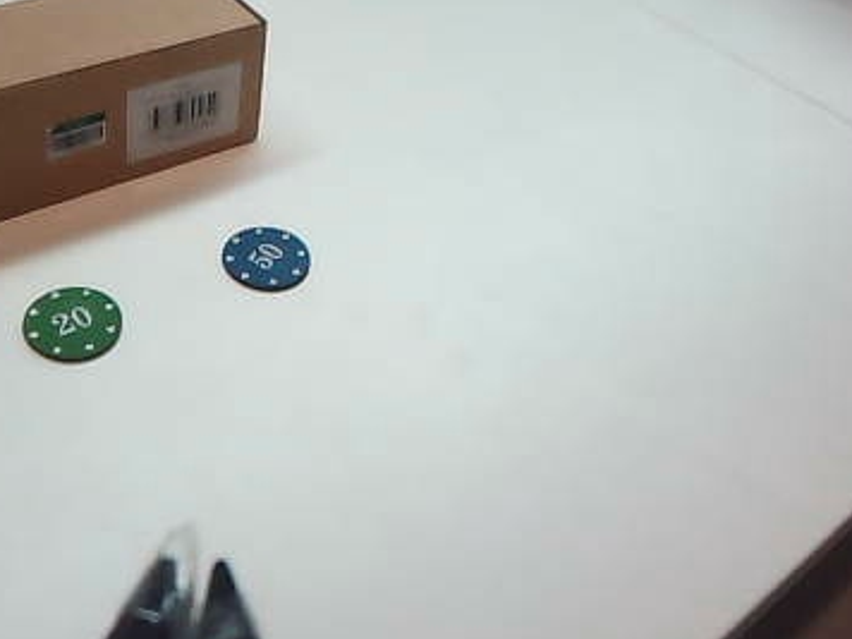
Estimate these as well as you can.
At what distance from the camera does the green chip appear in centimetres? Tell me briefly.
About 43 centimetres from the camera.
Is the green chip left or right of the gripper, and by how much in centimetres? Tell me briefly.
Approximately 8 centimetres left.
